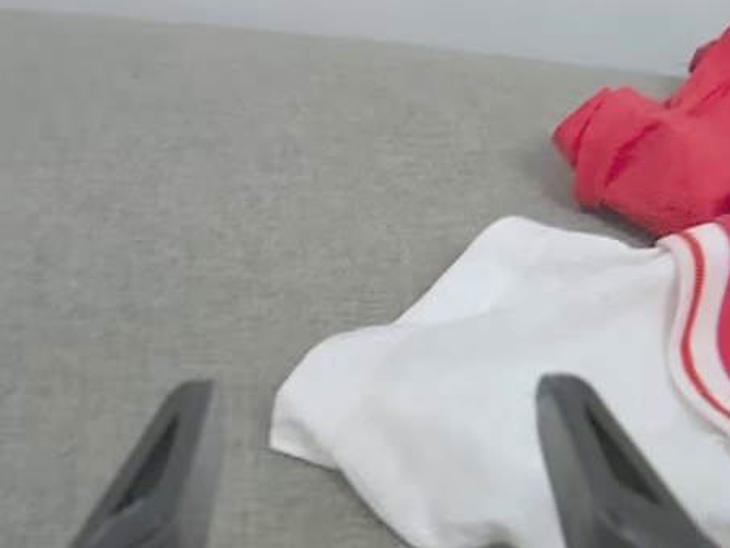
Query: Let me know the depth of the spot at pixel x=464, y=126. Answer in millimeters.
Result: It's about 340 millimeters away.
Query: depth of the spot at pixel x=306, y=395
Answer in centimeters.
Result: 20.0 centimeters, roughly.
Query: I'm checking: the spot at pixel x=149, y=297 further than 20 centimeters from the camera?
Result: yes
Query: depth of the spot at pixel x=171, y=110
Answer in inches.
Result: Around 12.8 inches.
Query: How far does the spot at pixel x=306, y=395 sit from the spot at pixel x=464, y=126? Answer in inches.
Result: Somewhere around 7.0 inches.
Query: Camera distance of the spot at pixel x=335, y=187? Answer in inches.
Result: I'd estimate 11.6 inches.
